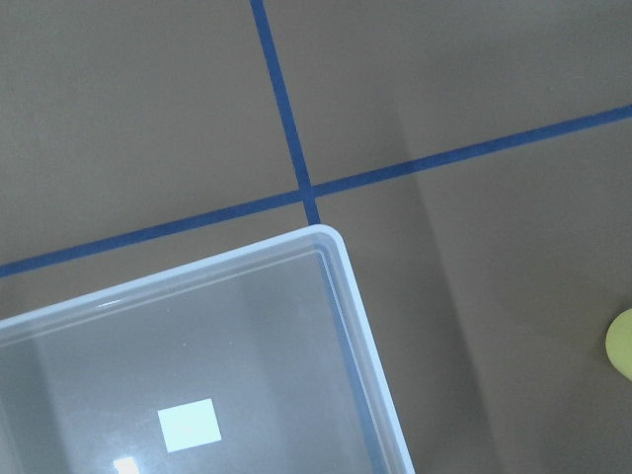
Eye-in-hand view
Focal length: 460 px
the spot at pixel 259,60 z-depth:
14.5 in
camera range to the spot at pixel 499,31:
14.3 in
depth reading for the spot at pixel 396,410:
14.4 in
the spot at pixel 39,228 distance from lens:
14.7 in
